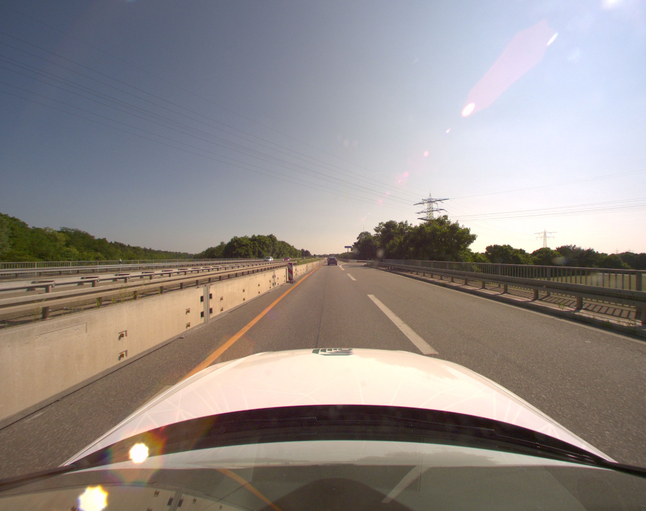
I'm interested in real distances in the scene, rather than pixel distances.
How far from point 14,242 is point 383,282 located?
85527mm

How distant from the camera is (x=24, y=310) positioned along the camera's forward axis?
5340 millimetres

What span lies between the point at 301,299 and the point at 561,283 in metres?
7.54

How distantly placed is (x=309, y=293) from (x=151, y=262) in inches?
1164

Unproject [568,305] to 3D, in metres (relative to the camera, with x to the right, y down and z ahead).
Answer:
(6.72, 1.34, 6.60)

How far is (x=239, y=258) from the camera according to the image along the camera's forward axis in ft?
199

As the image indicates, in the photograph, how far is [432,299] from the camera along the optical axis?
8422 millimetres

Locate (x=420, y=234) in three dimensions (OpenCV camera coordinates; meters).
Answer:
(11.22, -2.41, 28.07)

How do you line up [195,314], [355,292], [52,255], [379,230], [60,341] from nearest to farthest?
[60,341]
[195,314]
[355,292]
[379,230]
[52,255]

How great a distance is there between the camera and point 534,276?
8.74 m

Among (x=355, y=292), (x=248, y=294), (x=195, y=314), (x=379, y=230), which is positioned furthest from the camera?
(x=379, y=230)

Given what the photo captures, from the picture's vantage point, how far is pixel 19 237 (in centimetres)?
6094

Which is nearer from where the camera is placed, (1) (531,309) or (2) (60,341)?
(2) (60,341)

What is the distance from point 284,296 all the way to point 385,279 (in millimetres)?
8304

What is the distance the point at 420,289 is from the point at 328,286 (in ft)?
14.1

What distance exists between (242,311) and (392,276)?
13.4 metres

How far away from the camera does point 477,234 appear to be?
25857 mm

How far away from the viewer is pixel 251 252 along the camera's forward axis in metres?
73.3

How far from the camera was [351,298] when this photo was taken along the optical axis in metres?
8.91

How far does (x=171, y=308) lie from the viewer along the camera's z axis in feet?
15.0

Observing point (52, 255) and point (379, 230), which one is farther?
point (52, 255)

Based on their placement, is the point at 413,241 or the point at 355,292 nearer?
the point at 355,292

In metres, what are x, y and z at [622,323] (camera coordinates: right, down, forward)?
(5.81, 1.30, 4.66)
